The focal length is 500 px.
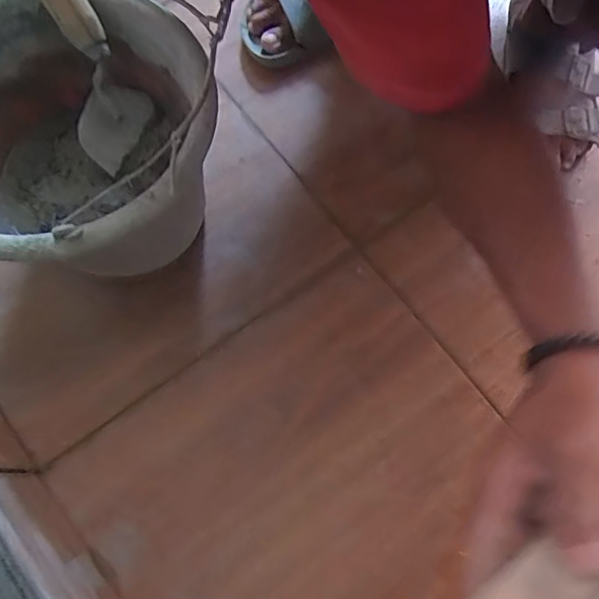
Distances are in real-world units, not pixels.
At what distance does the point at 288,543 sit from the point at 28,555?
205mm

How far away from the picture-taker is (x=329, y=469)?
1.535 ft

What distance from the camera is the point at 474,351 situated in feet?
1.611

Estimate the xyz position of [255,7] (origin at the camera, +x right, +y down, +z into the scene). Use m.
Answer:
(-0.042, -0.329, 0.641)

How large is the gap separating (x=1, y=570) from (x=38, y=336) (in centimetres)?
22.6

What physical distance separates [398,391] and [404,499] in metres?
0.105

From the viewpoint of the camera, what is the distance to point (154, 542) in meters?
0.456

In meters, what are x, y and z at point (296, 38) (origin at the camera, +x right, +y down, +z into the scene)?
(0.005, -0.288, 0.616)

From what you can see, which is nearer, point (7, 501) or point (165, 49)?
point (7, 501)

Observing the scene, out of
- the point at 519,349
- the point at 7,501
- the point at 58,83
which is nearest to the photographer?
the point at 7,501

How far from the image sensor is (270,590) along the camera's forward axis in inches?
17.06

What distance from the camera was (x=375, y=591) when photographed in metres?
0.423

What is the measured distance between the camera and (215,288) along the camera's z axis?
0.553 m

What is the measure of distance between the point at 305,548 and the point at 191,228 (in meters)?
0.340

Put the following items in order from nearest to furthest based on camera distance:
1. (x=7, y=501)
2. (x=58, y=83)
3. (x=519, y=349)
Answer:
(x=7, y=501), (x=519, y=349), (x=58, y=83)

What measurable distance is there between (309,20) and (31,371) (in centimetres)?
47.9

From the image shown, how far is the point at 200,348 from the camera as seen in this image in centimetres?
52.5

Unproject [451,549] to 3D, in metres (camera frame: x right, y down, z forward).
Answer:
(0.141, 0.231, 0.423)

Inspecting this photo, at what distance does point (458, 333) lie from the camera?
0.501 m

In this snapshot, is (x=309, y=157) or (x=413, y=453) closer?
(x=413, y=453)

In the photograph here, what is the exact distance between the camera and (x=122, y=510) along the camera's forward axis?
47.0 cm

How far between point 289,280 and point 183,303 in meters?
0.110

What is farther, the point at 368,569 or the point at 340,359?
the point at 340,359
